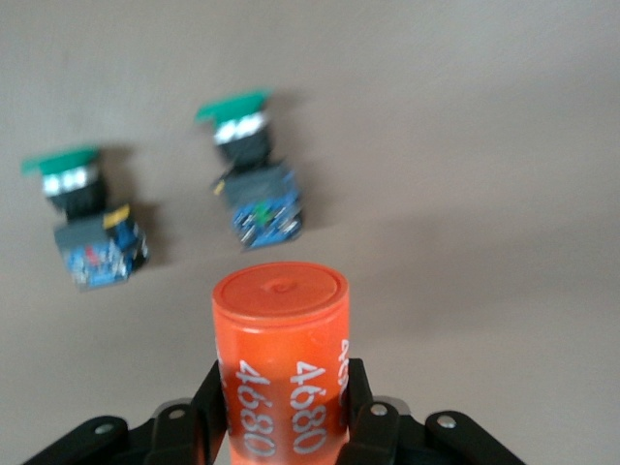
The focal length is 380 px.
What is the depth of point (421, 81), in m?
0.194
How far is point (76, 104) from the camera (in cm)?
21.3
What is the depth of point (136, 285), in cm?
24.9
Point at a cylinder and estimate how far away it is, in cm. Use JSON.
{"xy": [281, 314], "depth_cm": 11.0}
